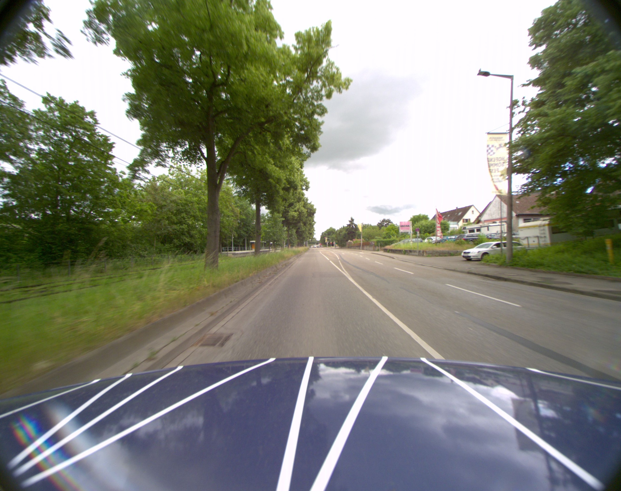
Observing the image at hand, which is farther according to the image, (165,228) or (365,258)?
(165,228)

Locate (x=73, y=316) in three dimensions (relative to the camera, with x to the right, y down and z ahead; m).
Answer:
(-4.09, 1.18, 3.74)

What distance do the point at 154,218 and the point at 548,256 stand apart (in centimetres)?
3322

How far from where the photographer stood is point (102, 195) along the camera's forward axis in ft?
53.4

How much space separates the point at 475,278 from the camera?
1031cm

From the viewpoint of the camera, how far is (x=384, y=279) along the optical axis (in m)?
9.93

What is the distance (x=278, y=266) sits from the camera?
1557 centimetres

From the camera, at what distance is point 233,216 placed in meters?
46.9

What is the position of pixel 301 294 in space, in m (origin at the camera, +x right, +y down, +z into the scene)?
(-0.35, 1.62, 7.67)

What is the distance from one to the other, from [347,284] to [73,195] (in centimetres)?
1846

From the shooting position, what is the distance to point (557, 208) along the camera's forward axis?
39.4 ft

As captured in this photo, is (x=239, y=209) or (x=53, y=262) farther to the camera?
(x=239, y=209)

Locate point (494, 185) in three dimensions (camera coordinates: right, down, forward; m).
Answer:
(11.19, -3.81, 13.36)

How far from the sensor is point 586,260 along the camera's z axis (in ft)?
33.8

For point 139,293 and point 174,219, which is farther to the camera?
point 174,219

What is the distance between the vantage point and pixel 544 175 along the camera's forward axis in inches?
438

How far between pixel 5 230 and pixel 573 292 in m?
27.6

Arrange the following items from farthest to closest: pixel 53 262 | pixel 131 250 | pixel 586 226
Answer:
pixel 131 250 → pixel 53 262 → pixel 586 226

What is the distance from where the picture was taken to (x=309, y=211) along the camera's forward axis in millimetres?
33954

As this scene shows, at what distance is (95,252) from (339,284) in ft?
70.2

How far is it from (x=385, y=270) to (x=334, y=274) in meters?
3.51

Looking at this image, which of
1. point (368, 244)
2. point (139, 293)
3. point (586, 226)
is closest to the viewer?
point (139, 293)

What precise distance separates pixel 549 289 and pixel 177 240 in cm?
3376
